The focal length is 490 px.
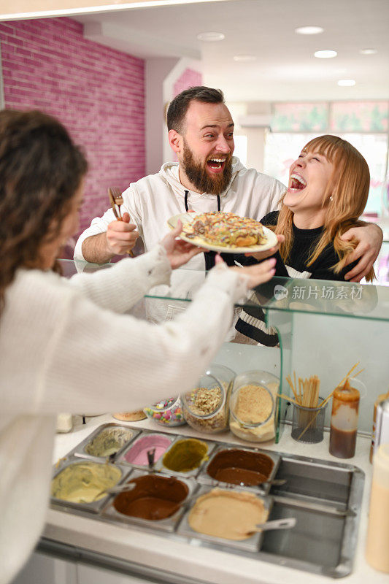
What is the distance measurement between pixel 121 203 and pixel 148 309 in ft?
1.05

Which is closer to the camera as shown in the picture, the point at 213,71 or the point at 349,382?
the point at 349,382

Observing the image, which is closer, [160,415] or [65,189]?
[65,189]

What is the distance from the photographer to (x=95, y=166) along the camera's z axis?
17.0 feet

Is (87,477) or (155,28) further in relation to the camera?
(155,28)

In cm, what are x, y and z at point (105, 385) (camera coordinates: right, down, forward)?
(-13, 13, 71)

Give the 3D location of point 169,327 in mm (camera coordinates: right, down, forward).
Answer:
(-39, 55, 762)

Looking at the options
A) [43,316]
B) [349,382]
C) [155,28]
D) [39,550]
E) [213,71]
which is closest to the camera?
[43,316]

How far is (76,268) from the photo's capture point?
137cm

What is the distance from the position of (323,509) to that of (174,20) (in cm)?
420

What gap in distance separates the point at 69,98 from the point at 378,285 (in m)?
4.27

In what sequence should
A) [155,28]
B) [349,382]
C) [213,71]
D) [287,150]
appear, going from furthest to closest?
[287,150]
[213,71]
[155,28]
[349,382]

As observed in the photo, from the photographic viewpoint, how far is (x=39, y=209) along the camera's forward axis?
71 centimetres

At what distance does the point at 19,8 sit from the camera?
5.81 ft

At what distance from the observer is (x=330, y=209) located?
4.85ft

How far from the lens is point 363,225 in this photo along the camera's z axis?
1.47 metres

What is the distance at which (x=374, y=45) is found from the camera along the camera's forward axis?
489 cm

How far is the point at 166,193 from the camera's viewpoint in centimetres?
206

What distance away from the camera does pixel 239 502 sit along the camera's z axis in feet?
3.43

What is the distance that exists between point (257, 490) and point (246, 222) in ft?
2.11

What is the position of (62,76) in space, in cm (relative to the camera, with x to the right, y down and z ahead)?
(-123, -201, 456)

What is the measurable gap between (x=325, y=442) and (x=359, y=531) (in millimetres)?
293

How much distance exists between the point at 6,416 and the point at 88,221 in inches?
182
